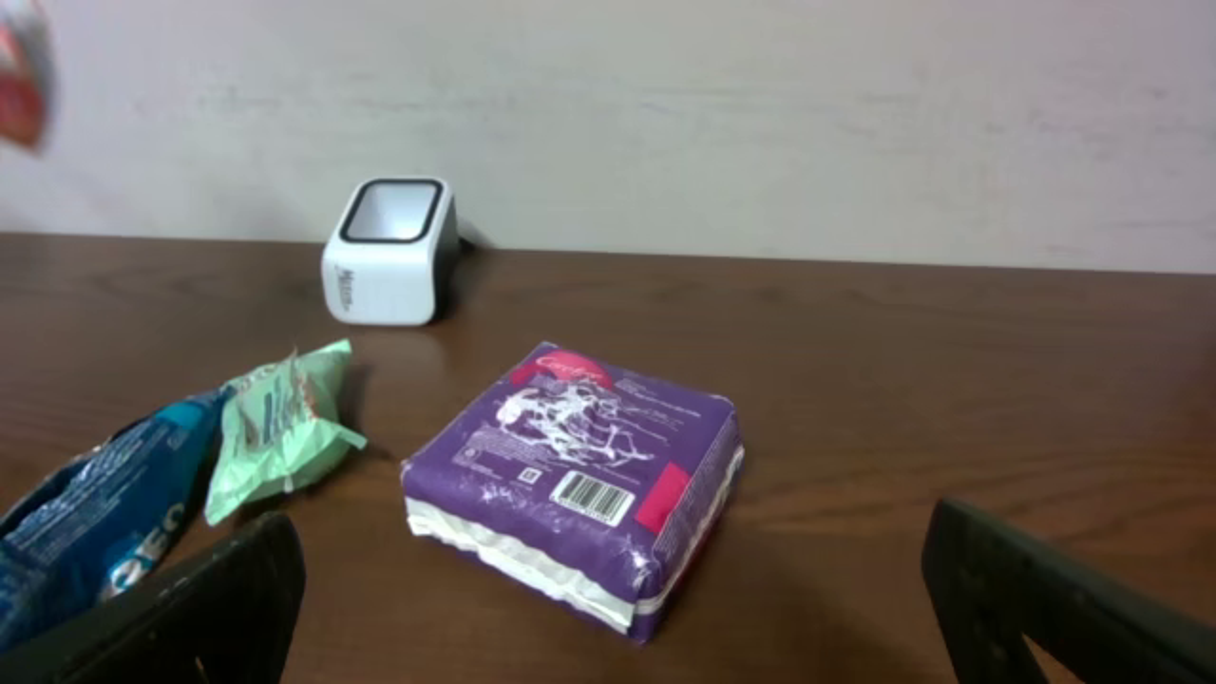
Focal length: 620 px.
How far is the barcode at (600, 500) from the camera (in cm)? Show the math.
True size ≈ 3.0 cm
Opposite edges: (560, 484), (625, 510)
Apparent size = √((625 − 560)² + (510 − 484)²) = 70 px
Distance from the camera = focal length × true size ÷ apparent size = 620 × 3.0 ÷ 70 = 26.6 cm
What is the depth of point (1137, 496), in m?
0.329
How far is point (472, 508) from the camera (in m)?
0.265
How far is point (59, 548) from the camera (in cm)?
26.2
